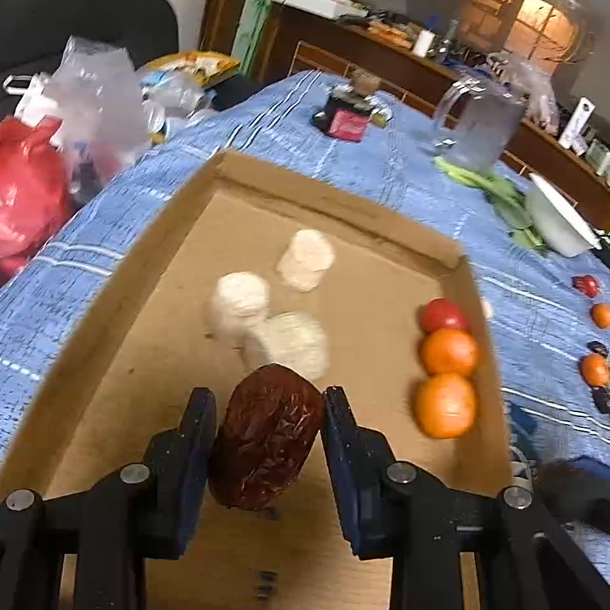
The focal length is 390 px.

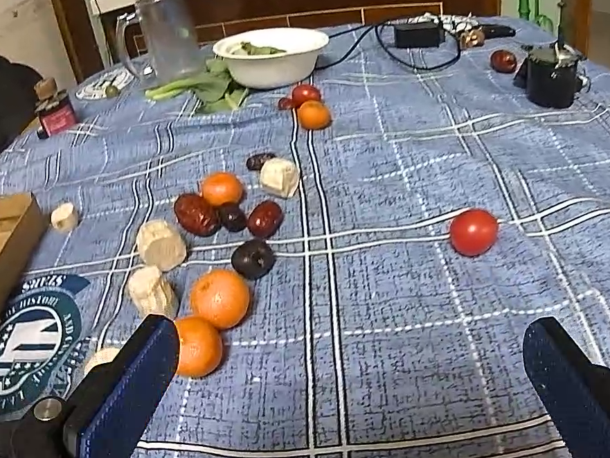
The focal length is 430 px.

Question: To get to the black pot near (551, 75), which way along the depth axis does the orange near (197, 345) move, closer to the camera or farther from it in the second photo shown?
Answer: farther

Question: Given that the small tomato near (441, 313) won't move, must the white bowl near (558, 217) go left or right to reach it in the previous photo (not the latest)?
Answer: left

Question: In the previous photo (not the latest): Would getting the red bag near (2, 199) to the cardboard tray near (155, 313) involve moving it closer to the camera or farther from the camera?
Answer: closer

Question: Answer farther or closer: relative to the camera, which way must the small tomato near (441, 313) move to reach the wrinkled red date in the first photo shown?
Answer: closer

